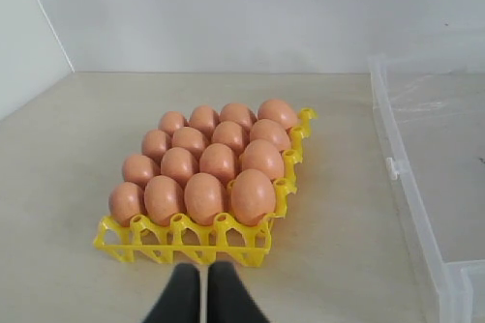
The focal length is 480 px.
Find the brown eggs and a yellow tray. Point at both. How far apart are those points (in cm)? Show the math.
Brown eggs: pixel (251, 195), depth ≈ 45.0 cm
Yellow tray: pixel (189, 245), depth ≈ 46.3 cm
Gap across the image ≈ 7.7 cm
Depth gap = 46.3 - 45.0 = 1.3 cm
Straight-line distance = sqrt(gap across the image^2 + depth gap^2) = sqrt(7.7^2 + 1.3^2) = 7.8 cm
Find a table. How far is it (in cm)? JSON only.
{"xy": [15, 277], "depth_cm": 55.5}
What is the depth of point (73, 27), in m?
1.01
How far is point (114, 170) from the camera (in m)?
0.69
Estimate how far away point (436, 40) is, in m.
0.61
